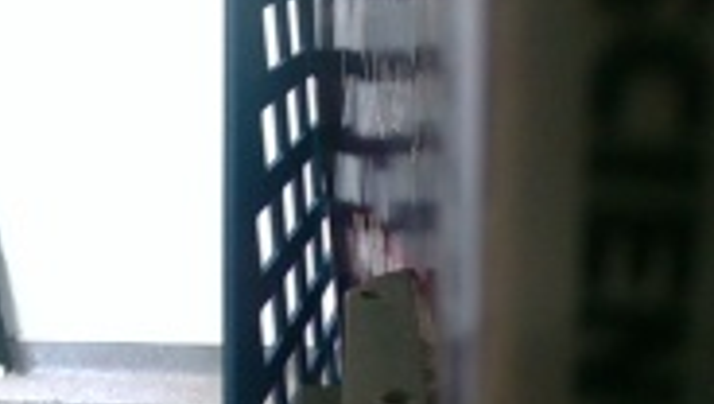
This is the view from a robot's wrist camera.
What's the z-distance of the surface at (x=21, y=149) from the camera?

5.8 ft.

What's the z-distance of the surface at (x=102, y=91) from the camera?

5.7 ft.

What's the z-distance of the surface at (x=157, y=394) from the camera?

5.8 ft.

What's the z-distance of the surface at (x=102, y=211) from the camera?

5.9 ft.

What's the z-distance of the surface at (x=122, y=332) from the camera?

6.2 ft.

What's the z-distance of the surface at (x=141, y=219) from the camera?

5.9 ft.

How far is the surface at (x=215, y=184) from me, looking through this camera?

5.8 ft.

